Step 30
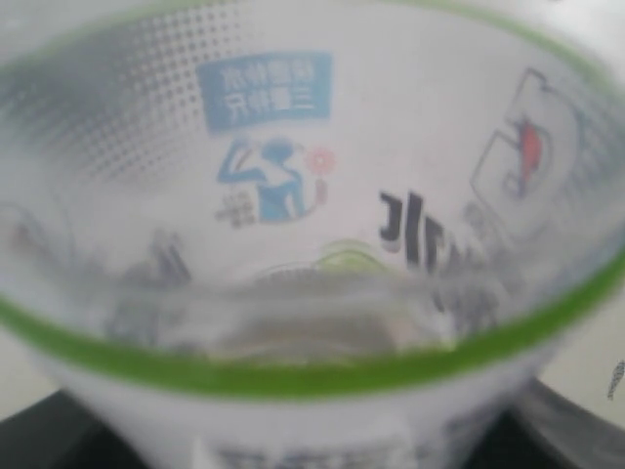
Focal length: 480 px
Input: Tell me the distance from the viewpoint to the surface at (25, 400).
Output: 0.219 meters.
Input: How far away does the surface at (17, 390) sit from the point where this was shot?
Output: 0.223 meters.
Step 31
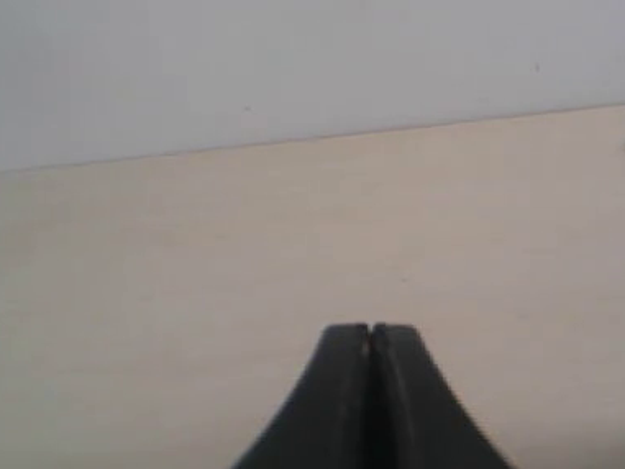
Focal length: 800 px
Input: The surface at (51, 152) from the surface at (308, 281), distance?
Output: 0.292 meters.
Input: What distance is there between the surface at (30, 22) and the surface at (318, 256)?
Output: 0.295 meters.
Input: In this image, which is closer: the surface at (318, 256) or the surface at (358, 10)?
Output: The surface at (318, 256).
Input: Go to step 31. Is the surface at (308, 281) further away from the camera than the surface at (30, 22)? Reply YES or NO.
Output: NO.
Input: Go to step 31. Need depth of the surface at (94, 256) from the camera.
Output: 0.564 meters.
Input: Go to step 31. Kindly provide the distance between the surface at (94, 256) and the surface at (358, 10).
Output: 0.283 meters.
